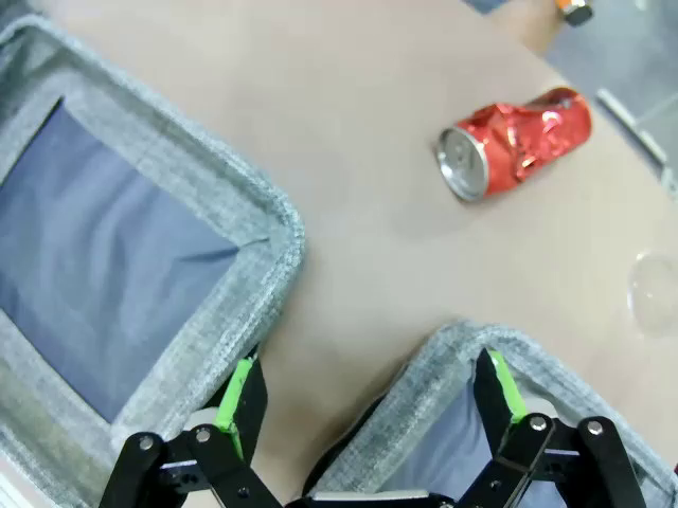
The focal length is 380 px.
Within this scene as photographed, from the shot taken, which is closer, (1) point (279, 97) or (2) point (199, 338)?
(2) point (199, 338)

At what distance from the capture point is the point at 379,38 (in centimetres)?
28.1

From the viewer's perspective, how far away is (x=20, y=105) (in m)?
0.226

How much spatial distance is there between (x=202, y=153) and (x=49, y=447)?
0.728 ft

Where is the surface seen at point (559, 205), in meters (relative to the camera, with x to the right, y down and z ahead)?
(0.179, -0.047, 0.278)

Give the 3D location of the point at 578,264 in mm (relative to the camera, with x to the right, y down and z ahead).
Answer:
(195, 0, 274)

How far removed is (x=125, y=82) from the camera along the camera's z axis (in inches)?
6.91

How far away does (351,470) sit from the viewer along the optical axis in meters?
0.186

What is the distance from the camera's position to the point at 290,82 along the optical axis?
268mm

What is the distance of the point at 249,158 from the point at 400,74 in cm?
13.4

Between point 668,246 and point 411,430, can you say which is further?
point 668,246

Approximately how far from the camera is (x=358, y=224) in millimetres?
259

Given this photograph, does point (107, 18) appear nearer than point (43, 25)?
No

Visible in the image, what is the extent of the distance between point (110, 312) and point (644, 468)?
1.364 ft

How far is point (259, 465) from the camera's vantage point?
0.233 m

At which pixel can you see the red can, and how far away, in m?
[516,141], 0.229 m

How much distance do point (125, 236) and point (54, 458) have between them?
0.524 ft

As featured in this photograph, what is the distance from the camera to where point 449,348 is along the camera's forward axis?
7.90 inches
